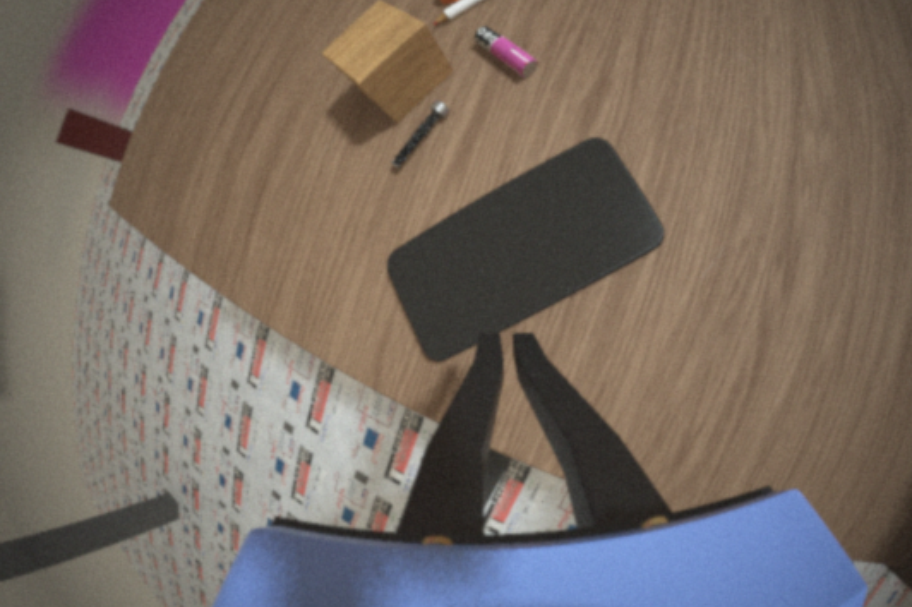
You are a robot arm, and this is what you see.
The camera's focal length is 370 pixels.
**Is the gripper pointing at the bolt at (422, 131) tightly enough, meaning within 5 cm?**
No.

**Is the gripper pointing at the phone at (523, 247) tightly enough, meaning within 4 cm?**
Yes.

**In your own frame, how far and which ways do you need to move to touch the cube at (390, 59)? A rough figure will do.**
For the jaws to reach the cube at (390, 59), they need to travel 6 cm left, 14 cm up and 9 cm forward.

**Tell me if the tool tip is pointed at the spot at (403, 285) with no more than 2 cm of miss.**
No.

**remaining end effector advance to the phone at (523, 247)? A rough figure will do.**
Counting only the direction the gripper points, the phone at (523, 247) is ahead of the jaw tips by 7 cm.

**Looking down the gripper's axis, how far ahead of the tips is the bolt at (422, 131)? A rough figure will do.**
The approach-axis offset between the TCP and the bolt at (422, 131) is 11 cm.

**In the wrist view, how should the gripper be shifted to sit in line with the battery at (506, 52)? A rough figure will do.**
Aiming the tool tip at the battery at (506, 52) without moving forward requires 1 cm right and 15 cm up.

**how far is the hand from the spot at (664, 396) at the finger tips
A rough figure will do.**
The spot at (664, 396) is located 11 cm from the end effector's fingertips.

